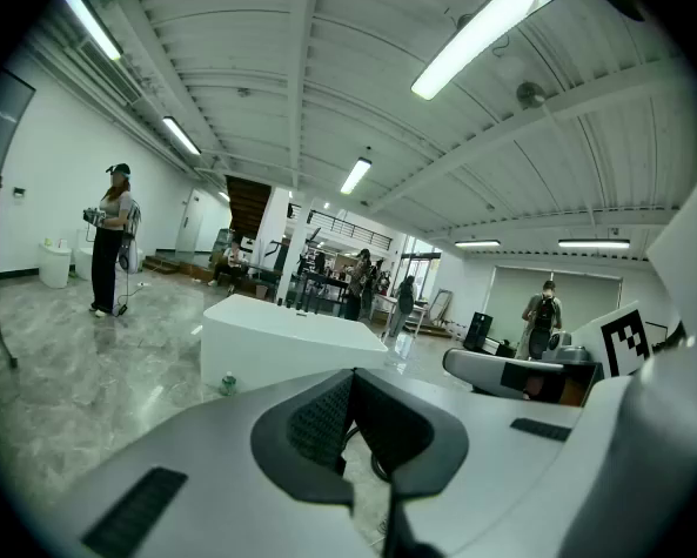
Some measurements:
Not the pixel distance, the real one: how far is the surface at 415,372 from the surface at 434,356? No need to be exact.
roughly 1.2 metres
how far is the surface at 261,216 from the surface at 300,239 in real life
No need to be exact.
Around 2.2 metres.
How far would I have to move to get from the surface at 473,313 to the surface at 482,216 in a straight line? No need to be exact.
Around 3.4 metres, point to point.
Judging by depth only, is the surface at 434,356 nearer to the viewer than the surface at 415,372? (yes/no)
No
Camera-wise, the surface at 300,239 or the surface at 482,216, which is closer?
The surface at 482,216, I think.
Is the surface at 272,153 in excess of 7.5 metres from the lens? (yes/no)
No
